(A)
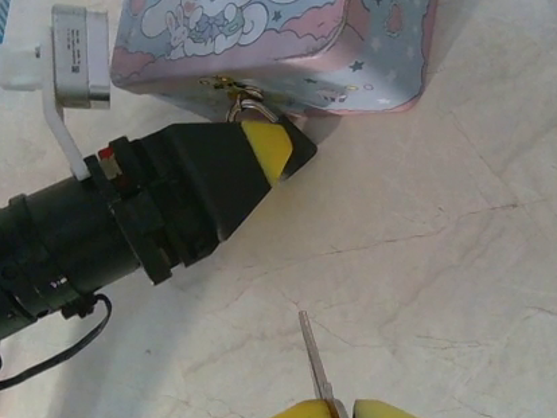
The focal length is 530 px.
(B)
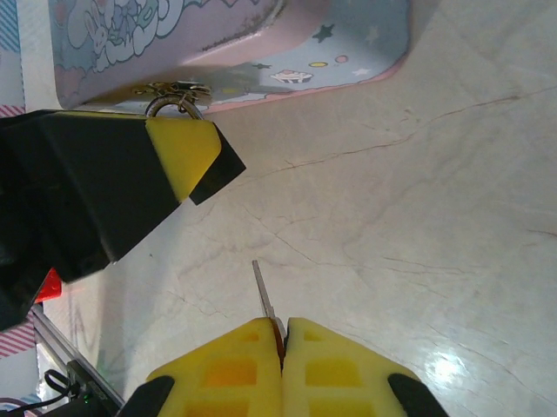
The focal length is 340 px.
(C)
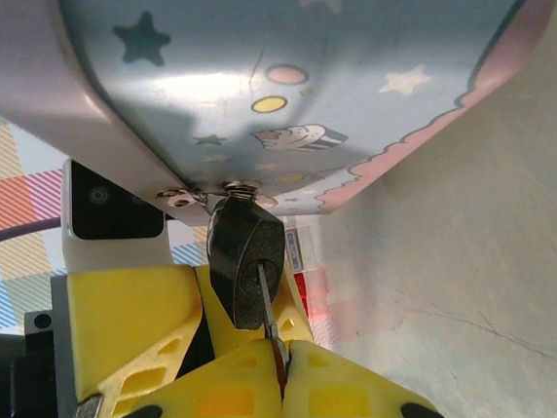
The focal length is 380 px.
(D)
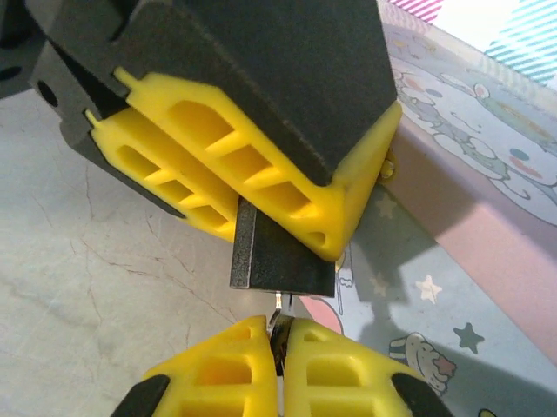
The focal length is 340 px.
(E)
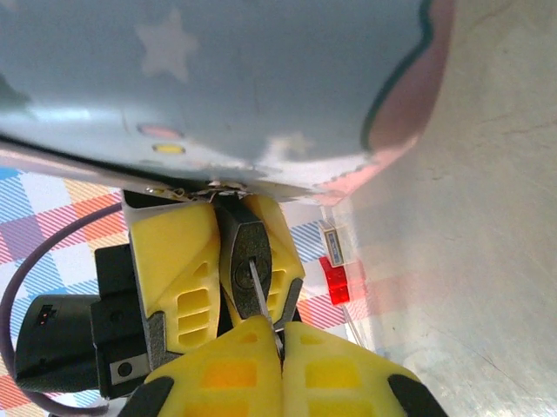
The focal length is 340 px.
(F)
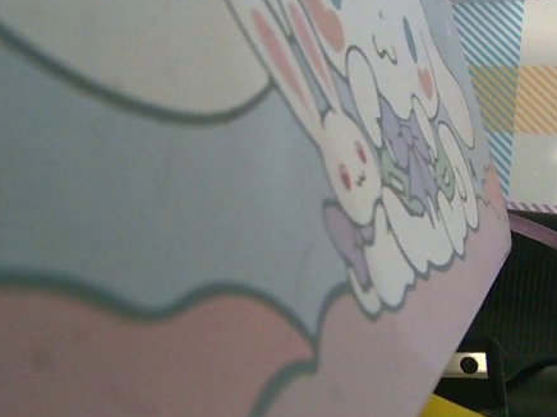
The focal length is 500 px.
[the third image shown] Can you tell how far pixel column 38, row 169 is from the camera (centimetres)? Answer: In camera coordinates, pixel column 38, row 169 has a depth of 65.7 centimeters.
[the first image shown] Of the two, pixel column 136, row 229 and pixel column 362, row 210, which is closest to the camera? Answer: Weighing pixel column 136, row 229 against pixel column 362, row 210 for camera distance, the nearer is pixel column 136, row 229.
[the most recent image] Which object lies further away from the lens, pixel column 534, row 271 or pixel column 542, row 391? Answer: Between pixel column 534, row 271 and pixel column 542, row 391, the more distant from the lens is pixel column 534, row 271.
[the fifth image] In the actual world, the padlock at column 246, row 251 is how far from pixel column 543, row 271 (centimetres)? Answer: The estimated distance from pixel column 543, row 271 to the padlock at column 246, row 251 is 9.1 centimeters.
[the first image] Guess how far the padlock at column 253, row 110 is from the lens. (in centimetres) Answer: The distance from the camera to the padlock at column 253, row 110 is 29.3 centimeters.
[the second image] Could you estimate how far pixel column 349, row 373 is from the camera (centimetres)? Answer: Pixel column 349, row 373 lies at roughly 6.9 centimeters from the camera.
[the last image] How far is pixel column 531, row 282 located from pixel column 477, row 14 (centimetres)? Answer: distance from pixel column 531, row 282 to pixel column 477, row 14 is roughly 42.0 centimeters
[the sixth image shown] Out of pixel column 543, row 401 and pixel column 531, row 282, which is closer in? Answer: In the depth comparison of pixel column 543, row 401 and pixel column 531, row 282, the closer one is pixel column 543, row 401.
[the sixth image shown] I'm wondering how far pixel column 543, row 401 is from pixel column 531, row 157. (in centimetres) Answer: The segment joining pixel column 531, row 157 and pixel column 543, row 401 has a length of 48.4 centimeters.
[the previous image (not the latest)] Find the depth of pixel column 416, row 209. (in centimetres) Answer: The camera is separated from pixel column 416, row 209 by 18.1 centimeters.
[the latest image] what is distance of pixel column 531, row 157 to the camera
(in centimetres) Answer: The distance between the camera and pixel column 531, row 157 comes out to 64.3 centimeters.
